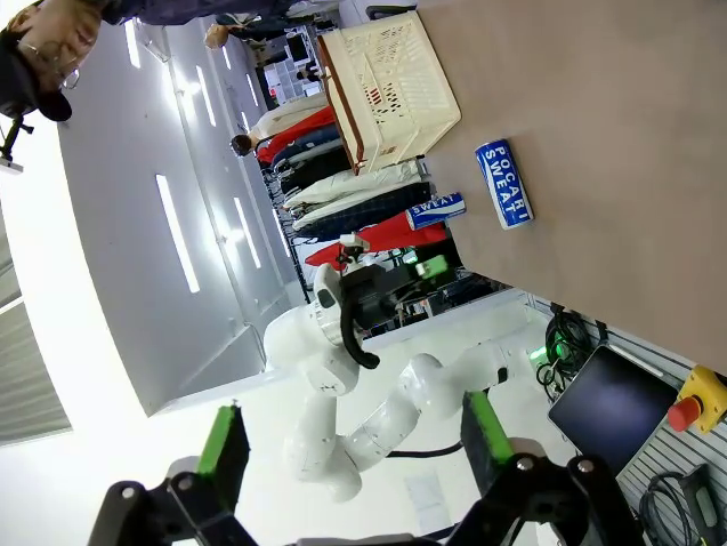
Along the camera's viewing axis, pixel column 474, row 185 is 81.6 centimetres out.
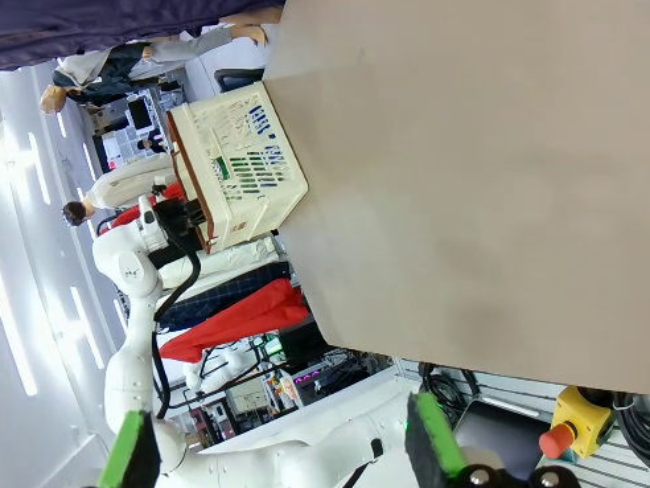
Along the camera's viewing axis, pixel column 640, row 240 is 28.6 centimetres out.
